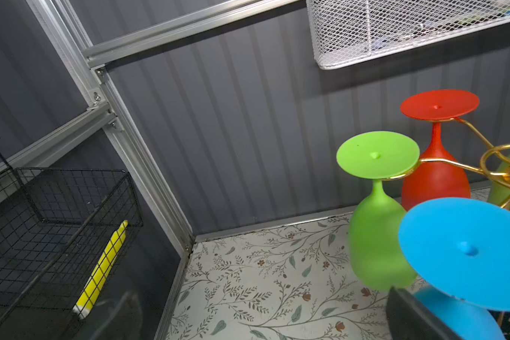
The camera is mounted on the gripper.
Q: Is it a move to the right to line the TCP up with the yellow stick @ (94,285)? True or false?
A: False.
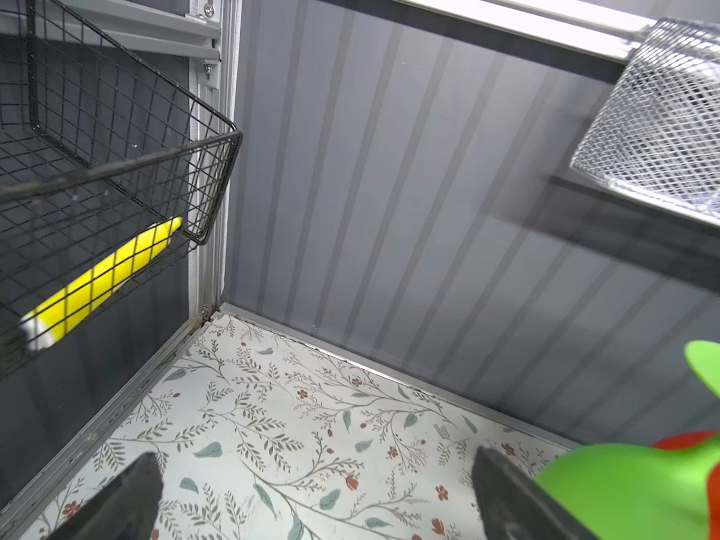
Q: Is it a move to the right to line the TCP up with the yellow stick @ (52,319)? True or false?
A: False.
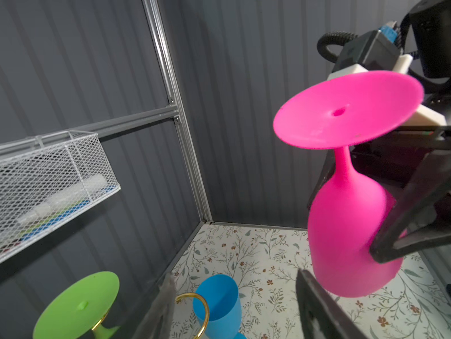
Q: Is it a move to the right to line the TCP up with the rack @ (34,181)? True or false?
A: False.
